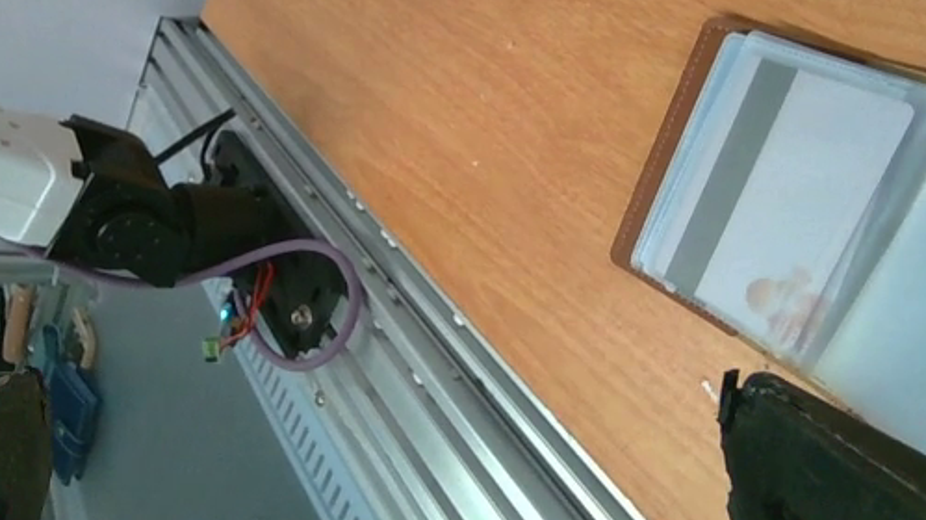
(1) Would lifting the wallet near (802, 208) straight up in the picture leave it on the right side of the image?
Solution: yes
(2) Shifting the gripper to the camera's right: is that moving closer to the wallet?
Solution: yes
